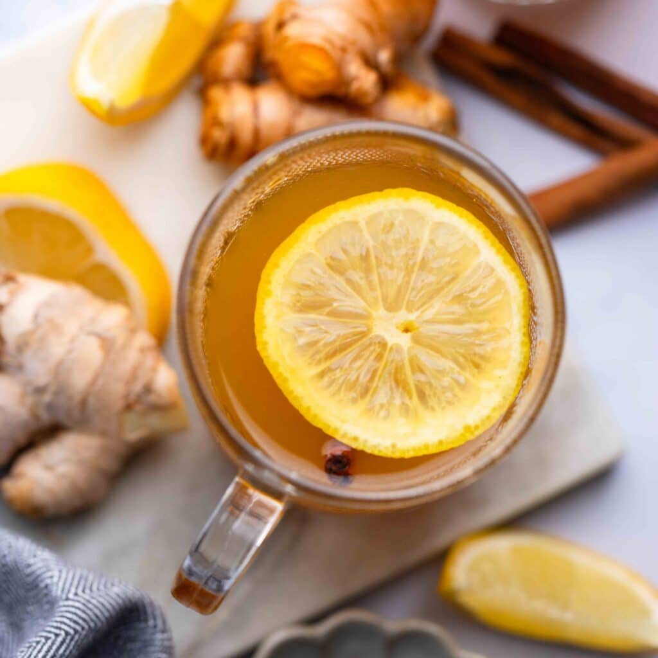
The span of the cut lemon located at (x=395, y=323) from edge to edge is six centimetres.
In terms of distance to the camera, between the glass rim and the cinnamon stick located at (x=533, y=92) the larger belongs to the cinnamon stick.
Taking depth into account, the cut lemon located at (x=395, y=323) and the fresh turmeric root located at (x=285, y=110) are eight centimetres apart.
The width across the glass rim works out to eight centimetres.
From the image, the width of the clear glass mug is estimated at eight centimetres.
Measured along its longest side, the fresh turmeric root located at (x=285, y=110) is about six centimetres.
